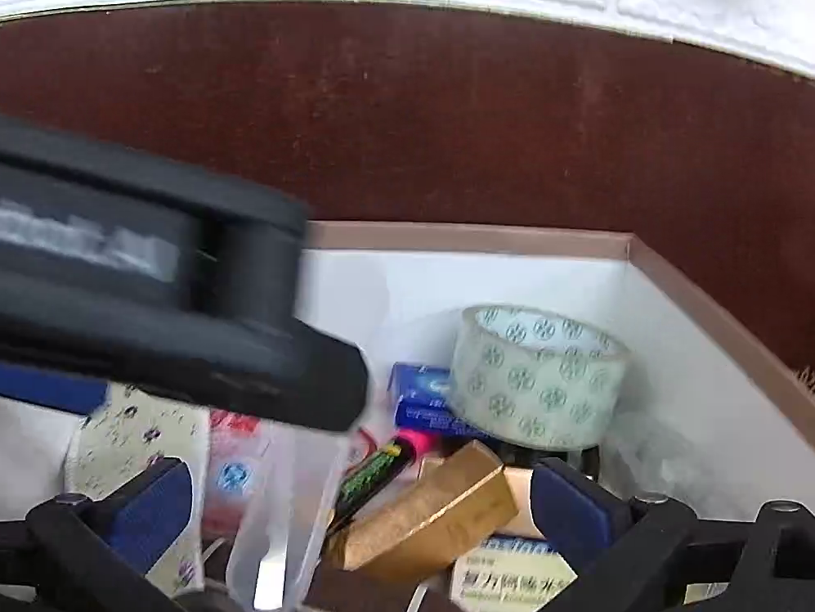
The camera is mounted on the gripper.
the tape roll aperture needed: 85 millimeters.
depth to the tape roll: 274 millimeters.
